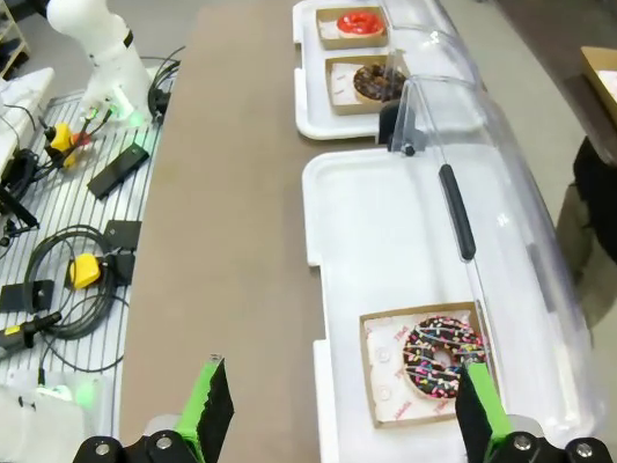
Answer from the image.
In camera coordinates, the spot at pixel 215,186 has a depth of 631 mm.
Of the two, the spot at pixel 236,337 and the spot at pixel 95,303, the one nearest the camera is the spot at pixel 236,337.
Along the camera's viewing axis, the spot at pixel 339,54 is 764 mm out.
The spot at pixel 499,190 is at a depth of 398 mm.
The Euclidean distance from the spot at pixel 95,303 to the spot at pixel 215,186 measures 328 mm.
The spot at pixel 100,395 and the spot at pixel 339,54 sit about 756 mm from each other.
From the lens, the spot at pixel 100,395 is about 616 mm away.
